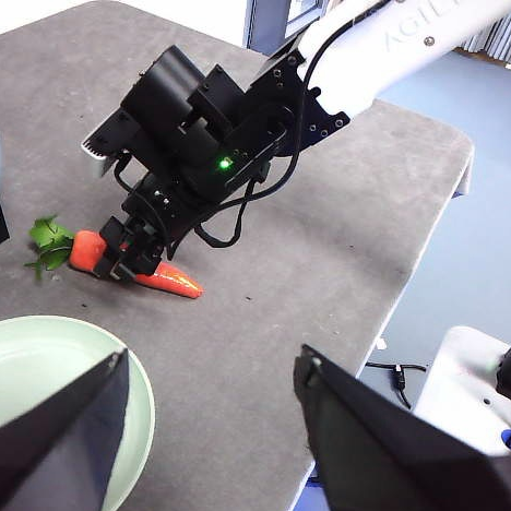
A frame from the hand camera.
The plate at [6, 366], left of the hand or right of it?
Left
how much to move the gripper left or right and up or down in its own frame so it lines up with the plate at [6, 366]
Left by 17.9 centimeters / down by 16.1 centimeters
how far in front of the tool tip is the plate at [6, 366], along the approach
Roughly 26.2 centimeters
